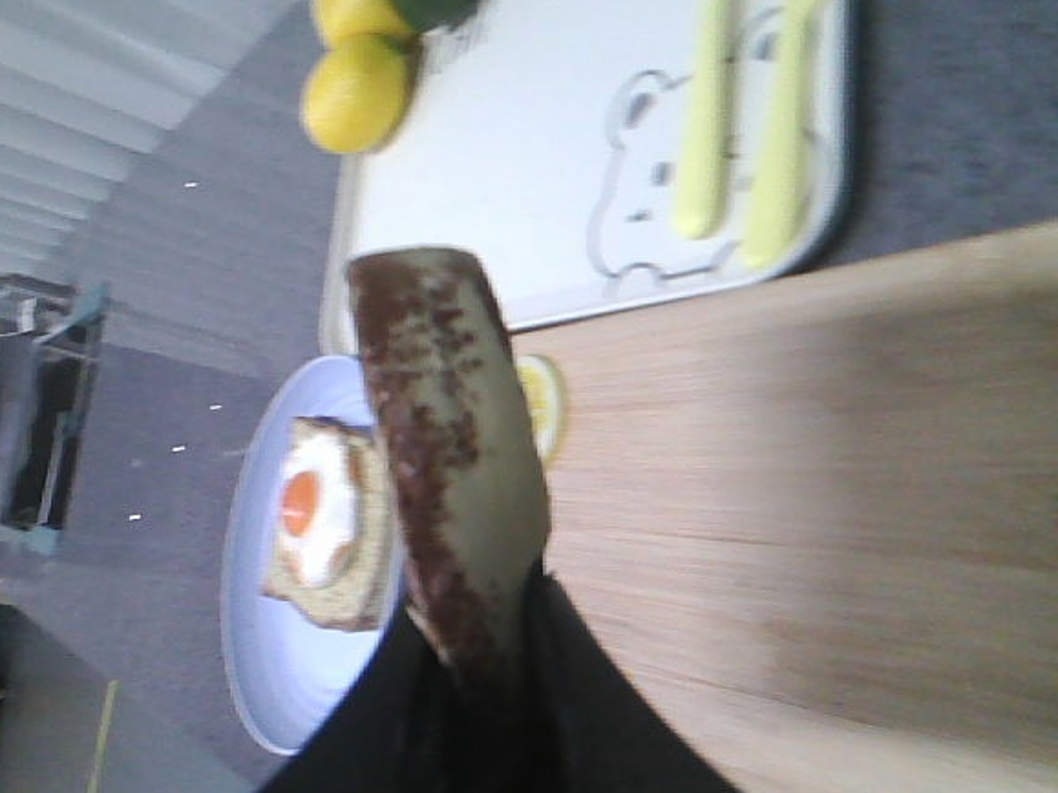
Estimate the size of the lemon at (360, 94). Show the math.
True size: about 6.8 cm
Edges: (304, 94), (408, 94)
Size in pixels = 408 - 304 = 104 px
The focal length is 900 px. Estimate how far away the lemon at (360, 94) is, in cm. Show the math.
Distance = focal length * true size / size in pixels = 900 * 6.8 / 104 = 58.8 cm
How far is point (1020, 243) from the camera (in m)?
0.235
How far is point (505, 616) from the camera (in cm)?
9.8
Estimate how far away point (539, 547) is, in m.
0.101
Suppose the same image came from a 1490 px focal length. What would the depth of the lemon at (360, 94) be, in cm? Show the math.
Distance = focal length * true size / size in pixels = 1490 * 6.8 / 104 = 97.4 cm
